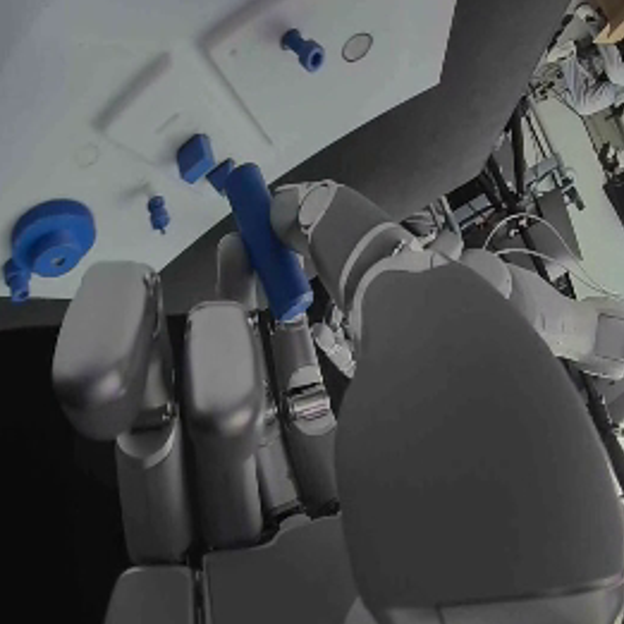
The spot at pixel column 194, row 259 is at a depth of 36.9 cm.
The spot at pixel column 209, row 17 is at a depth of 13.3 cm.
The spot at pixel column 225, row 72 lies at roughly 16.2 cm from the camera.
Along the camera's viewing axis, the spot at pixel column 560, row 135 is 219.7 cm out.
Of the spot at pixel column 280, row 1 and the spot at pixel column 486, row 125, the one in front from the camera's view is the spot at pixel column 280, row 1.
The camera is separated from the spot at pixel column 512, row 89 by 33.4 cm.
